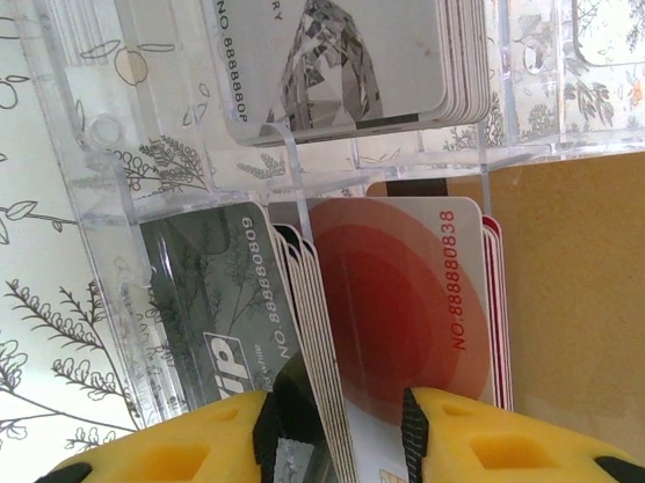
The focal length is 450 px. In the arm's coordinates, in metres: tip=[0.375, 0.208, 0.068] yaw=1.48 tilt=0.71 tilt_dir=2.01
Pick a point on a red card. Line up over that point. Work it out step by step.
Red card: at (395, 297)
Going straight down, the gripper lands at: (340, 410)
Offset right in the image ≈ 0.009 m
Offset up in the image ≈ 0.024 m
Image right, in the arm's axes = (cos(yaw), sin(yaw)) = (cos(1.48), sin(1.48)) = (0.091, 0.996)
Image up, in the arm's axes = (-sin(yaw), cos(yaw)) = (-0.996, 0.091)
Move = offset right × image right + offset up × image up = 0.009 × (0.091, 0.996) + 0.024 × (-0.996, 0.091) = (-0.023, 0.011) m
Goal = tip + move = (0.375, 0.208) + (-0.023, 0.011) = (0.352, 0.219) m
Length of the move = √((-0.023)² + 0.011²) = 0.025 m
Lined up to begin with (within 0.02 m)? 0.025 ≥ 0.02, so no
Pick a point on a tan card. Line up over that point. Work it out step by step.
Tan card: at (587, 308)
Going straight down, the gripper lands at: (340, 410)
Offset right in the image ≈ 0.031 m
Offset up in the image ≈ 0.023 m
Image right, in the arm's axes = (cos(yaw), sin(yaw)) = (cos(1.48), sin(1.48)) = (0.091, 0.996)
Image up, in the arm's axes = (-sin(yaw), cos(yaw)) = (-0.996, 0.091)
Move = offset right × image right + offset up × image up = 0.031 × (0.091, 0.996) + 0.023 × (-0.996, 0.091) = (-0.020, 0.033) m
Goal = tip + move = (0.375, 0.208) + (-0.020, 0.033) = (0.355, 0.241) m
Length of the move = √((-0.020)² + 0.033²) = 0.039 m
Lined up to begin with (within 0.02 m)? 0.039 ≥ 0.02, so no
